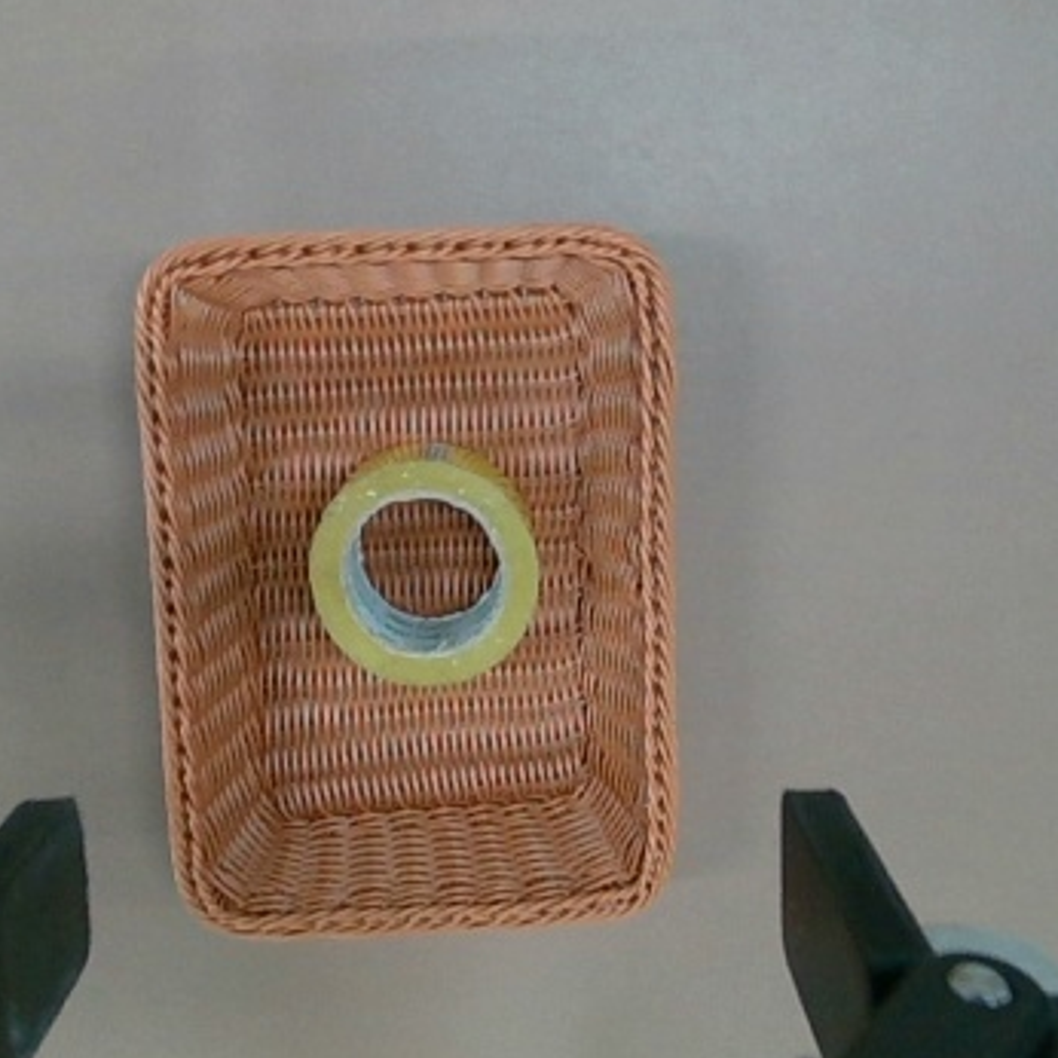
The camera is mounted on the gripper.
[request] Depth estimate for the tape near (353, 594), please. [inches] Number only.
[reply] 22.8
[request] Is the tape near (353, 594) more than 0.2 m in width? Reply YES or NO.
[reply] NO
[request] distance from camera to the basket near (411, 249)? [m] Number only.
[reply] 0.547
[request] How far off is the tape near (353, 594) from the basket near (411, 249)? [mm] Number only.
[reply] 171
